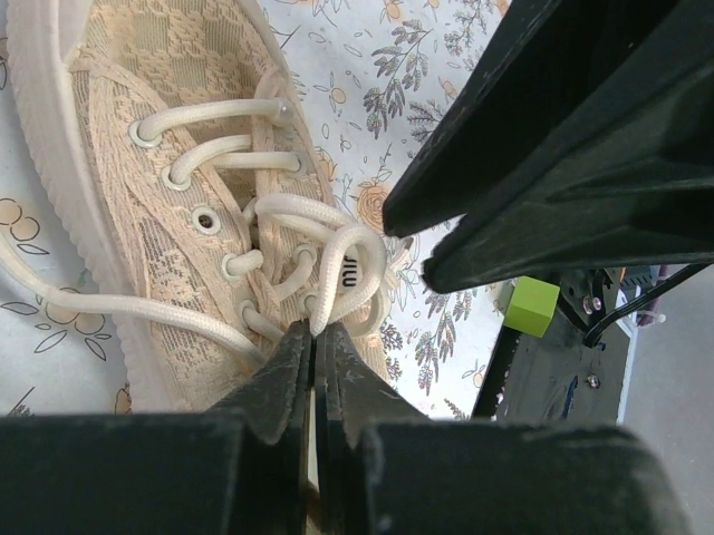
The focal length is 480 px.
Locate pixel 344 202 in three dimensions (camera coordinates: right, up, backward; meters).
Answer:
(-0.007, 0.033, -0.247)

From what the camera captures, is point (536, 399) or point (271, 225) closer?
point (271, 225)

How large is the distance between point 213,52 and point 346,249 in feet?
0.315

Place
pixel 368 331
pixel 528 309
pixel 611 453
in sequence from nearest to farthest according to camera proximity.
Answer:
pixel 611 453 → pixel 368 331 → pixel 528 309

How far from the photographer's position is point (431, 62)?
0.320m

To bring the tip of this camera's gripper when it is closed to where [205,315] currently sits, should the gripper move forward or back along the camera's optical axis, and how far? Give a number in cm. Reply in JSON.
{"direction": "back", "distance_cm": 2.4}

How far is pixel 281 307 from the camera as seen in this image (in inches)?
5.74

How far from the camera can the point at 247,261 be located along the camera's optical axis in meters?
0.141

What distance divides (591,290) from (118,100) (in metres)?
0.342

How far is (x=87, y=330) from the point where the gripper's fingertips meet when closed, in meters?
0.084

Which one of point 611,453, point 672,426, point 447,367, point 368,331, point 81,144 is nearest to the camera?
point 611,453

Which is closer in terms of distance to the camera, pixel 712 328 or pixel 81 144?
pixel 81 144

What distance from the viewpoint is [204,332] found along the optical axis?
124 mm

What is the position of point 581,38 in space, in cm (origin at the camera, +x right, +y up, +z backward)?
(5.4, 5.5, -11.9)

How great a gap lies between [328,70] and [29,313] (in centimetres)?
18.8

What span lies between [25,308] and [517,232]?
15.4 centimetres

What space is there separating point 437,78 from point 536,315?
166 millimetres

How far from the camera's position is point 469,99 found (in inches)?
4.90

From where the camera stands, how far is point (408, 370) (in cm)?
25.1

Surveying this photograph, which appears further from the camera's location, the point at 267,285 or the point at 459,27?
the point at 459,27

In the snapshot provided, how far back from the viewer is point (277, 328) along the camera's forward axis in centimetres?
14.2

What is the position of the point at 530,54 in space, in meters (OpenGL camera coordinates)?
(0.042, 0.052, -0.118)

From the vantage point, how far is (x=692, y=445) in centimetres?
43.2

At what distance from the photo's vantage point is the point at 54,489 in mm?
29

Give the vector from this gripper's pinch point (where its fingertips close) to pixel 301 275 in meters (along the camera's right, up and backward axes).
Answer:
(-0.006, 0.018, 0.000)

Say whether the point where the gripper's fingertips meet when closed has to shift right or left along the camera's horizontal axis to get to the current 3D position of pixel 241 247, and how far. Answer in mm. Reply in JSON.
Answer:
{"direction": "left", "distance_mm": 23}
